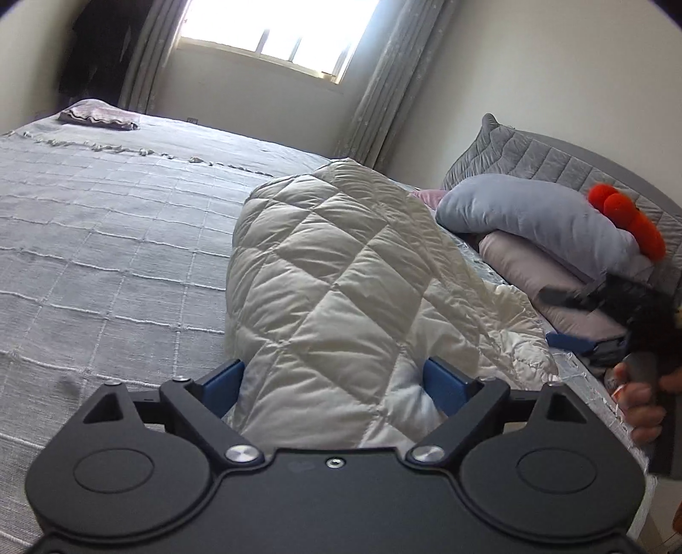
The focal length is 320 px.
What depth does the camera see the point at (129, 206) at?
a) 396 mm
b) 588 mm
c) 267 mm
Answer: a) 396 mm
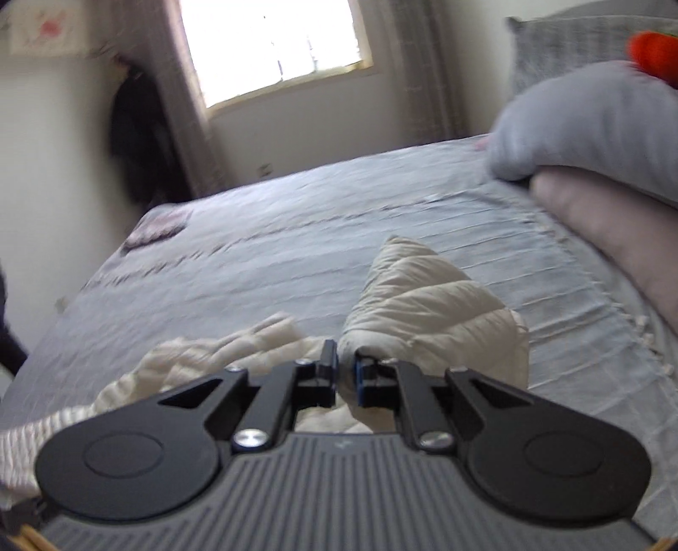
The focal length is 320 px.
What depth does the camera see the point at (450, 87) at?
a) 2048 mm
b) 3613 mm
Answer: a) 2048 mm
